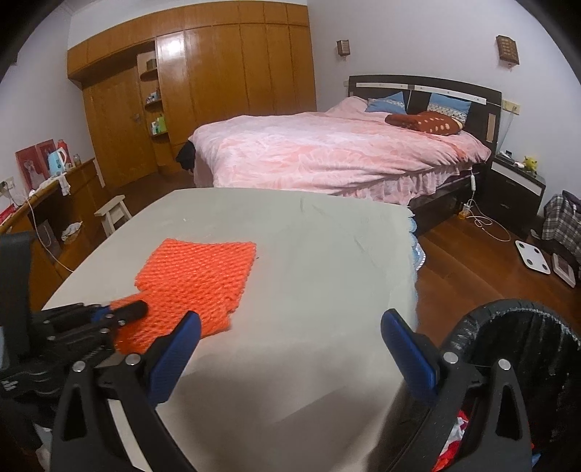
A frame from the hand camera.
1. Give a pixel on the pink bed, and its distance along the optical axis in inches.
327,153, 26.4 in
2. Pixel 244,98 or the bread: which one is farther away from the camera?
I'd need a view that shows the bread, and this one doesn't.
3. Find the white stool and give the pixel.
116,214
